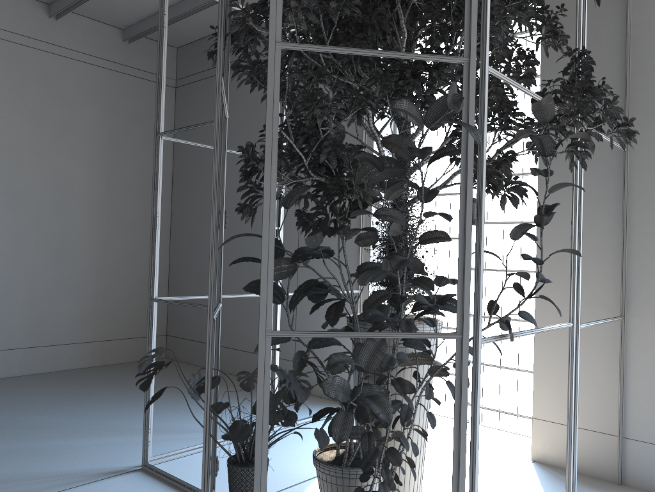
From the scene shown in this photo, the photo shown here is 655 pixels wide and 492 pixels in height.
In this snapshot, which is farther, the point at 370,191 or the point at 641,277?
the point at 641,277

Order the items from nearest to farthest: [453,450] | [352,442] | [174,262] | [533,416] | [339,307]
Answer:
[453,450]
[339,307]
[352,442]
[533,416]
[174,262]

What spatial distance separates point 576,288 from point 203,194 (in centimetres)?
530

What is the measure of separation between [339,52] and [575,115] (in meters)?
1.31

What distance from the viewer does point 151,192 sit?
25.2ft

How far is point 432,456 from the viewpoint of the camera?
13.9ft

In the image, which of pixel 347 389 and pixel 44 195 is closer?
pixel 347 389

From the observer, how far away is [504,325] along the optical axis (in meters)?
2.63

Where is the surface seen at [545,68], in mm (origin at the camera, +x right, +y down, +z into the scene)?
(1633, -1331, 4253)

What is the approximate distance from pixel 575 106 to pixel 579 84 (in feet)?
0.46

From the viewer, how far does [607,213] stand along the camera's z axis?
3926 millimetres

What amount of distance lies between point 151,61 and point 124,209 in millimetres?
2050

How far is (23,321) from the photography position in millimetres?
6496

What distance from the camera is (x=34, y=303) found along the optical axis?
6.58 metres

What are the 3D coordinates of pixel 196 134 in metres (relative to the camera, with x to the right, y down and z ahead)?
(-1.76, -1.49, 7.58)

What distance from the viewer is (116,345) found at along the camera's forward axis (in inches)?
289

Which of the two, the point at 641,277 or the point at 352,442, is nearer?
the point at 352,442

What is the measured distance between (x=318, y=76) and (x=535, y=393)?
2880 millimetres

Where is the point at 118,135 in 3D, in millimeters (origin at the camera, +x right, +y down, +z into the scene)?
(-2698, -1425, 7328)

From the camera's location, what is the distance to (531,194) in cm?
487

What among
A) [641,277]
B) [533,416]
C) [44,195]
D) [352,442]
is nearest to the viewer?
[352,442]

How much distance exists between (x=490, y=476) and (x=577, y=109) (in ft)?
8.17

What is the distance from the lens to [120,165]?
24.1ft
